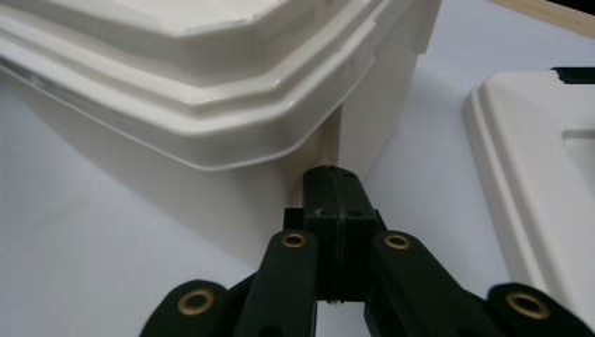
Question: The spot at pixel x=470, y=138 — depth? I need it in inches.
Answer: Depth: 8.4 inches.

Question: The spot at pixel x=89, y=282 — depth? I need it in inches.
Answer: Depth: 7.0 inches.

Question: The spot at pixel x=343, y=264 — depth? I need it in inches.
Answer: Depth: 3.2 inches.

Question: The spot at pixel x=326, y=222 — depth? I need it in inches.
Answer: Depth: 3.2 inches.

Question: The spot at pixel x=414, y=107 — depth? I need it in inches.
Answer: Depth: 9.4 inches.

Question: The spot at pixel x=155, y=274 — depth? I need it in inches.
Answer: Depth: 6.9 inches.

